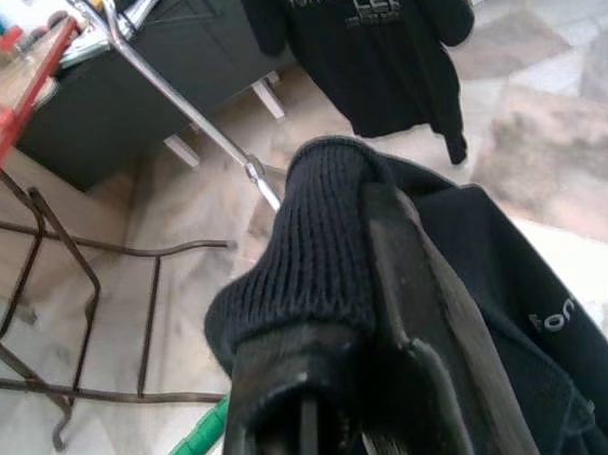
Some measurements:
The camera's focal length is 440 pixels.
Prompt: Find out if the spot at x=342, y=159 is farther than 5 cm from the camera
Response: Yep

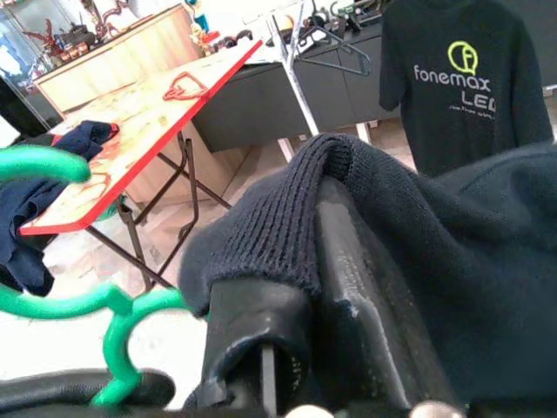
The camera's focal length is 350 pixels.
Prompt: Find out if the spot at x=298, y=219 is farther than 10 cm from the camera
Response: Nope

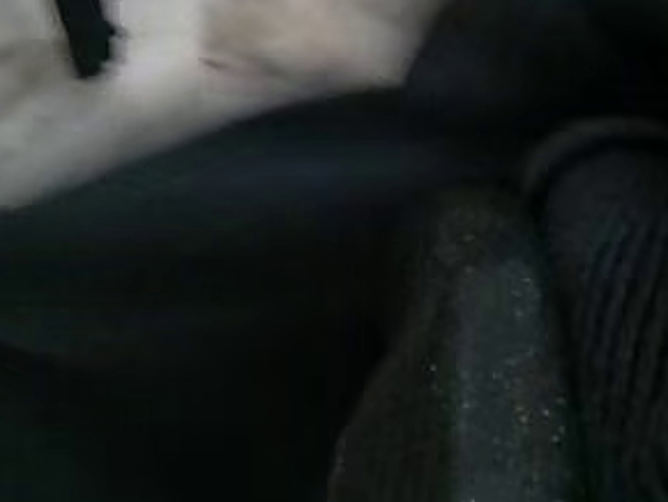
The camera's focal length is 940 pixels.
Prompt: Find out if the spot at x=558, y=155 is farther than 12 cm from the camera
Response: Nope

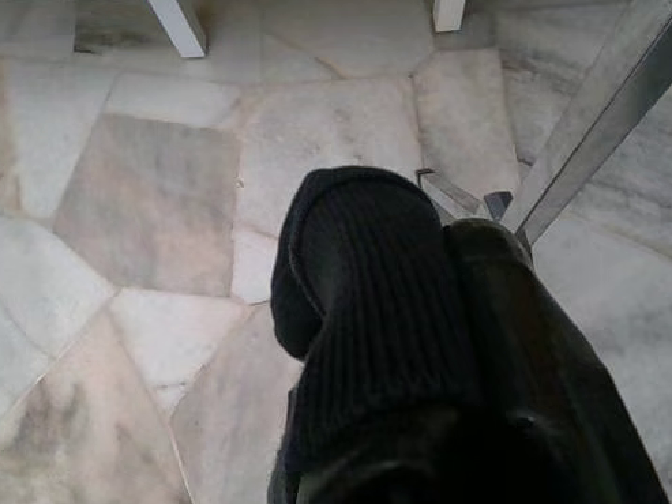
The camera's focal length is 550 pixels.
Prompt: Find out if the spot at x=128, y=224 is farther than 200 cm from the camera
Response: Nope

